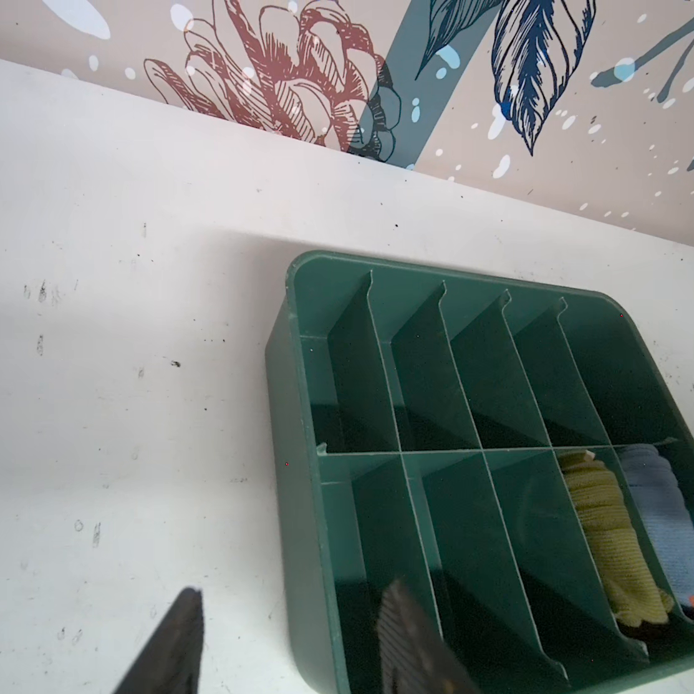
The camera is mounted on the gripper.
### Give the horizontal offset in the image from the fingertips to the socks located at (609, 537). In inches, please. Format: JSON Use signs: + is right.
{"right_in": 8}

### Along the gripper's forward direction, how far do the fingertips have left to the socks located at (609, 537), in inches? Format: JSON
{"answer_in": 5}

